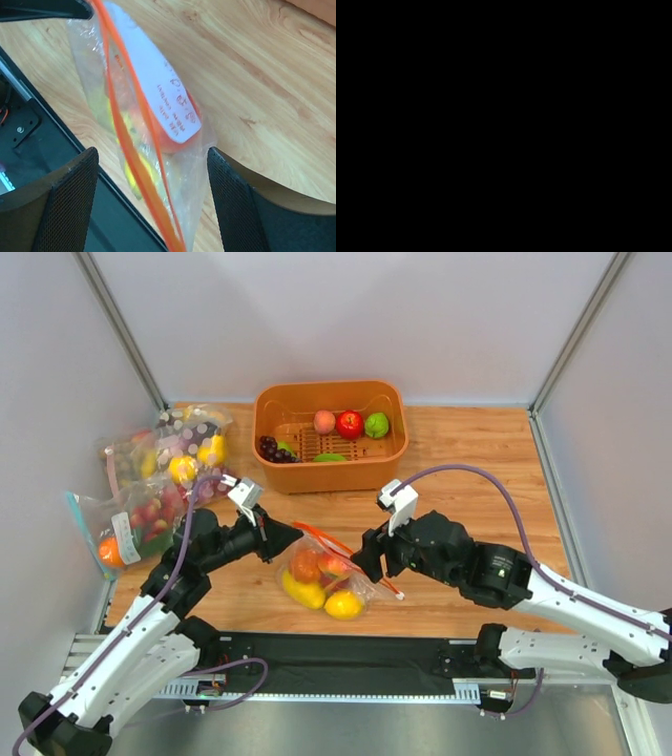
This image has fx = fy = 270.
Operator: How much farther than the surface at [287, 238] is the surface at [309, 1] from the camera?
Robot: approx. 11.3 inches
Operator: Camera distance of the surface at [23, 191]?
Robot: approx. 3.4 inches
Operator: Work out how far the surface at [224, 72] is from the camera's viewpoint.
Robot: approx. 15.7 inches
